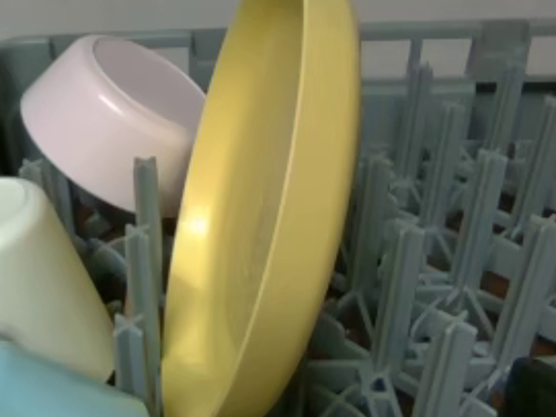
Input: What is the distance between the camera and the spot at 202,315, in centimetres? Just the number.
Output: 26.5
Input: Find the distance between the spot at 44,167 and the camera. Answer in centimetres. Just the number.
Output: 33.3
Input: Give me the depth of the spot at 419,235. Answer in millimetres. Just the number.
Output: 272
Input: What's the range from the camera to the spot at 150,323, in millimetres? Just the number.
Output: 255
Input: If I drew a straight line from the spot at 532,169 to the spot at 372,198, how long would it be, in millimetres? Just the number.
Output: 148
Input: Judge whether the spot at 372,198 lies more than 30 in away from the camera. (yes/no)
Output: No.
